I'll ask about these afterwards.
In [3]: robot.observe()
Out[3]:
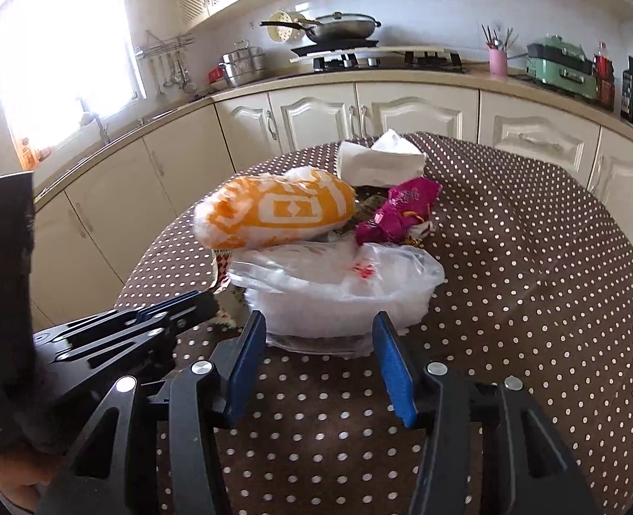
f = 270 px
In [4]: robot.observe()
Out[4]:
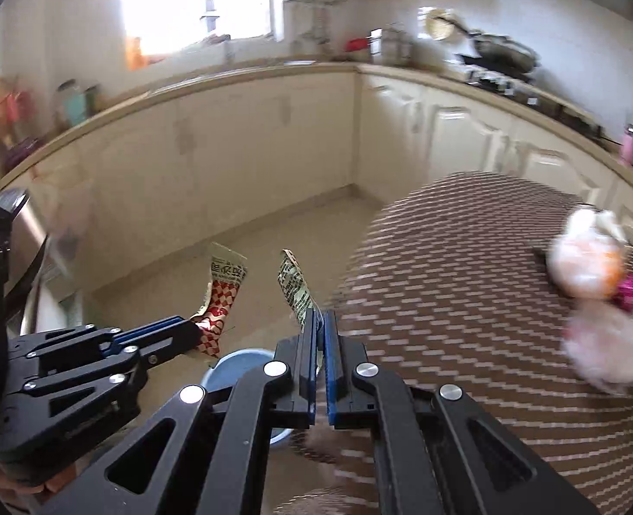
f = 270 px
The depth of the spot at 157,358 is 114 millimeters.
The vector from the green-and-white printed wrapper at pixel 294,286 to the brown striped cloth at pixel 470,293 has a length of 129 millimeters.
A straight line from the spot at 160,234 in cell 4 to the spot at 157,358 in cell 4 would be 1128 millimeters long.
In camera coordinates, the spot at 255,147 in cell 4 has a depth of 1075 millimeters.
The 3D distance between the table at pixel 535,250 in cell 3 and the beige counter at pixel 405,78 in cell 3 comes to 721 millimeters.
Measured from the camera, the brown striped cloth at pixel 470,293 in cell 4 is 175 millimeters away.
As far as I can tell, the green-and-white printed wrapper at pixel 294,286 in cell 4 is 151 millimeters from the camera.
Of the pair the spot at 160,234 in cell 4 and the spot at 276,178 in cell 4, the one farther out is the spot at 276,178 in cell 4.
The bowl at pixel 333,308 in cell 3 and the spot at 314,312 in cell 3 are 10 millimeters apart.
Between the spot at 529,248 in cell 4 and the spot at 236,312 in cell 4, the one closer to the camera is the spot at 529,248 in cell 4.
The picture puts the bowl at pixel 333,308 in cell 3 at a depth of 123 millimeters.
